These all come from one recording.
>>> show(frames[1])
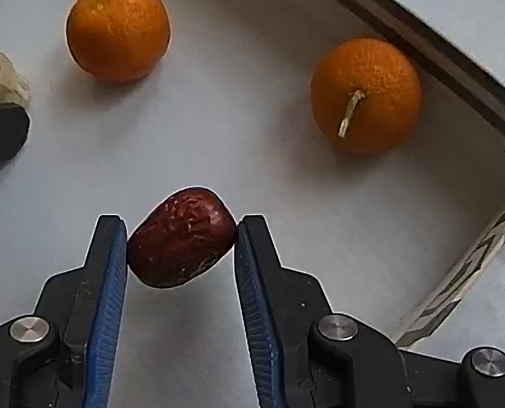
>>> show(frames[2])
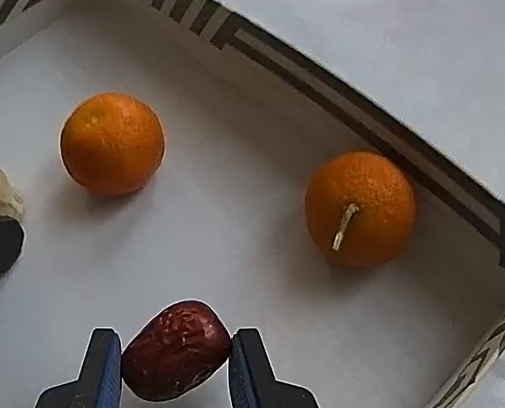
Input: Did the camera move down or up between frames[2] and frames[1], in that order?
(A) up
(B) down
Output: (B)
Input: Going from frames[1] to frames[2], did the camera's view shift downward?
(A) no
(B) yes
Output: (A)
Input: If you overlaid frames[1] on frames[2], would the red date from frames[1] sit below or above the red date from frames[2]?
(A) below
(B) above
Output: (B)
